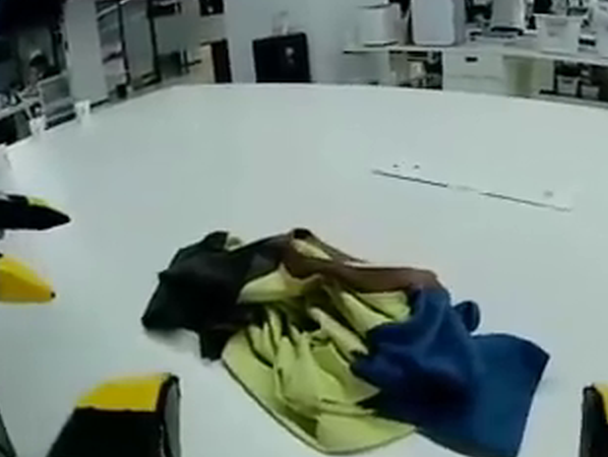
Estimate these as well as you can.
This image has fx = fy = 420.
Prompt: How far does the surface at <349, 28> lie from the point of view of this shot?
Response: 290.8 cm

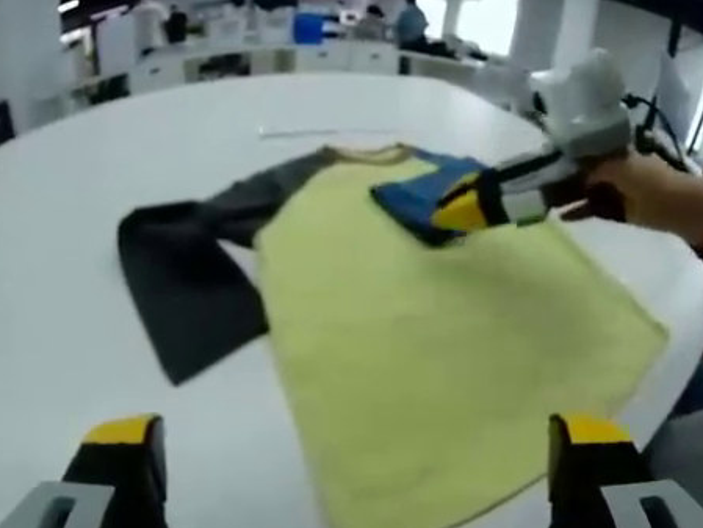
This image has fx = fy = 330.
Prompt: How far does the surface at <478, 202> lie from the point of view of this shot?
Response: 24.7 cm

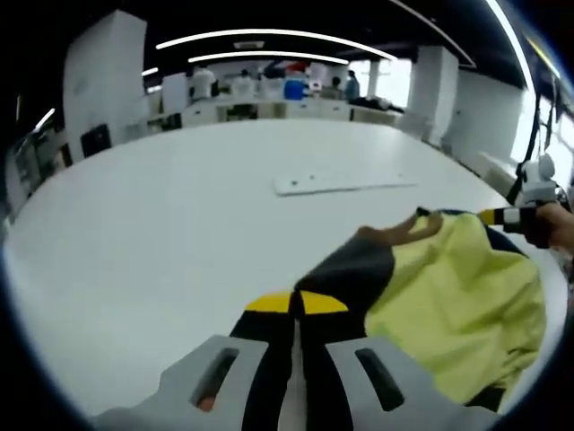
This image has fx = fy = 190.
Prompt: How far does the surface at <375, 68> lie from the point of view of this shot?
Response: 420.6 cm

